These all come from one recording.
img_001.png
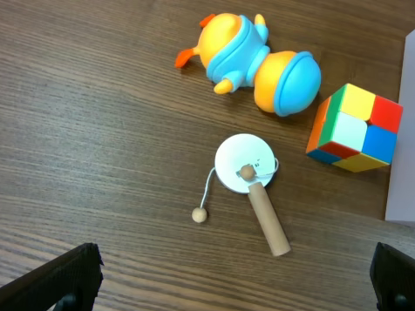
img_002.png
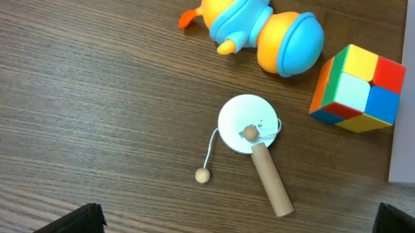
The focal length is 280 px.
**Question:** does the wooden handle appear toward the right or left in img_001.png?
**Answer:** right

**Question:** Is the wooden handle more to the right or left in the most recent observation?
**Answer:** right

